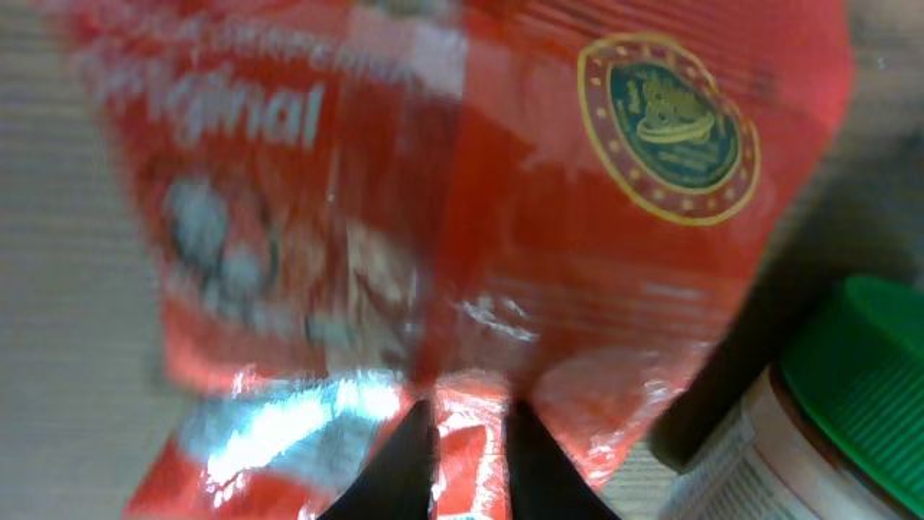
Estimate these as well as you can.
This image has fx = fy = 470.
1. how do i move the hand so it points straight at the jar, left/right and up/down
Right 2.7 inches and down 0.1 inches.
